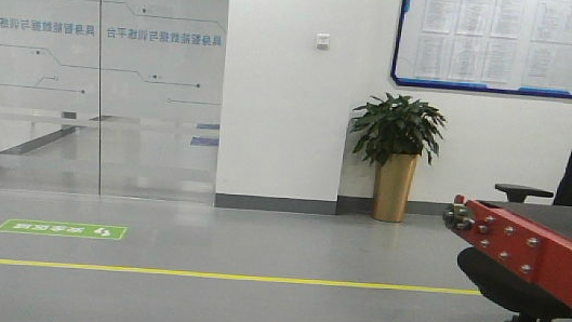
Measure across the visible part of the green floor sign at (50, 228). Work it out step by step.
Real size: about 77.7 cm
Edges: (0, 225), (124, 233)
Size in the image = sqrt((124 - 0)^2 + (233 - 225)^2) = 124 px
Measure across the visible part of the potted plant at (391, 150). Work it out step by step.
Real size: about 95.2 cm
Edges: (378, 218), (403, 95)
Size in the image = sqrt((403 - 378)^2 + (218 - 95)^2) = 126 px
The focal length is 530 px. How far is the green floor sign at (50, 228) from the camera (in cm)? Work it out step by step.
Depth = focal length * real size / size in the image = 530 * 77.7 / 124 = 332.1 cm
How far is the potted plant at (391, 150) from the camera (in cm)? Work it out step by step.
Depth = focal length * real size / size in the image = 530 * 95.2 / 126 = 400.4 cm
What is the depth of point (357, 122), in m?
4.089
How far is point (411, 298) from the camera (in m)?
2.704
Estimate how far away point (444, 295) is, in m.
2.785
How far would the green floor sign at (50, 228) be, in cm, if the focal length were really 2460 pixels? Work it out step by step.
Depth = focal length * real size / size in the image = 2460 * 77.7 / 124 = 1541.5 cm
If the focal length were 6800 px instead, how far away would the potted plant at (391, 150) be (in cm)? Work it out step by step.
Depth = focal length * real size / size in the image = 6800 * 95.2 / 126 = 5137.8 cm
